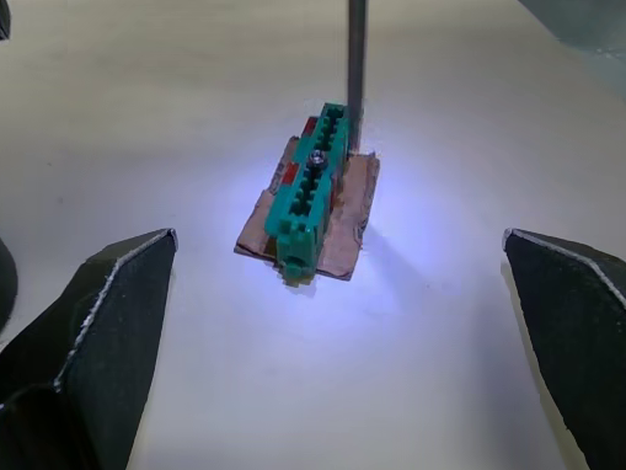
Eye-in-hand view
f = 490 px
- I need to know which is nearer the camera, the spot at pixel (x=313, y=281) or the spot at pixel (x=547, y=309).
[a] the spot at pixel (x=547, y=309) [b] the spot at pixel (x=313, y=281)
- a
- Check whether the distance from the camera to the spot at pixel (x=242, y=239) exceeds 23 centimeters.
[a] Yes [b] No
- b
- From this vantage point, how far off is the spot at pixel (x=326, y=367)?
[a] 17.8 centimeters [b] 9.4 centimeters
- b
